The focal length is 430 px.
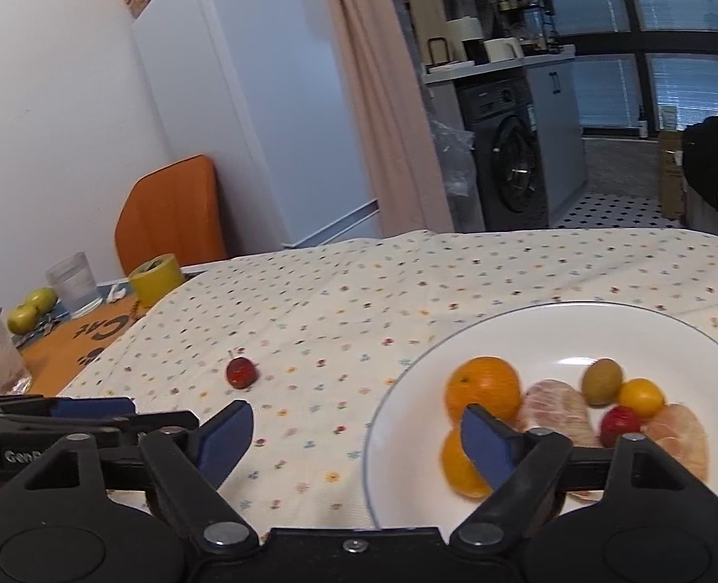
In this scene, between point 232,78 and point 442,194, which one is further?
point 442,194

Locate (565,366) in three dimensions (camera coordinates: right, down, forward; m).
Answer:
(0.126, 0.045, 0.240)

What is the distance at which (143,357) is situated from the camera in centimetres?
42.2

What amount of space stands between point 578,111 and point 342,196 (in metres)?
2.005

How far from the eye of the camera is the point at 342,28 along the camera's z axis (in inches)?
41.56

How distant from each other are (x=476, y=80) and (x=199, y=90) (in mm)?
1050

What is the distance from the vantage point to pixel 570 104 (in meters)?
2.114

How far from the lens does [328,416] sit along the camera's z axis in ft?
0.939

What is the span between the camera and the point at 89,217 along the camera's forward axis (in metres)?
1.181

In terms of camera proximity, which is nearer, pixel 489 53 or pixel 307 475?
pixel 307 475

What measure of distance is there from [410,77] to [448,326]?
1.084m

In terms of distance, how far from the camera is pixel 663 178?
1.811 metres

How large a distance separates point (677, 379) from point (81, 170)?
4.876 ft

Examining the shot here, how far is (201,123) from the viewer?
3.616 ft

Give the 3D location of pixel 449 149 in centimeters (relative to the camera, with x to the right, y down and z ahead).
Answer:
(31.1, -48.8, 141.4)

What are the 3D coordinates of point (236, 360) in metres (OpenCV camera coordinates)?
(-0.101, 0.057, 0.344)

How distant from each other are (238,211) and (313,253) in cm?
69.0

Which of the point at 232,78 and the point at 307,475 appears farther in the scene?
the point at 232,78

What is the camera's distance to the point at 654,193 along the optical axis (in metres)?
2.071

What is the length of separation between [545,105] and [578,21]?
2.654 feet

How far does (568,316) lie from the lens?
0.249 m

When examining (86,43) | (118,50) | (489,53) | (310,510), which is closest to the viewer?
(310,510)

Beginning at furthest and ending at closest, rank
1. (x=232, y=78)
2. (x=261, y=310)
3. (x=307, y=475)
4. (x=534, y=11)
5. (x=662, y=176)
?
1. (x=534, y=11)
2. (x=662, y=176)
3. (x=232, y=78)
4. (x=261, y=310)
5. (x=307, y=475)
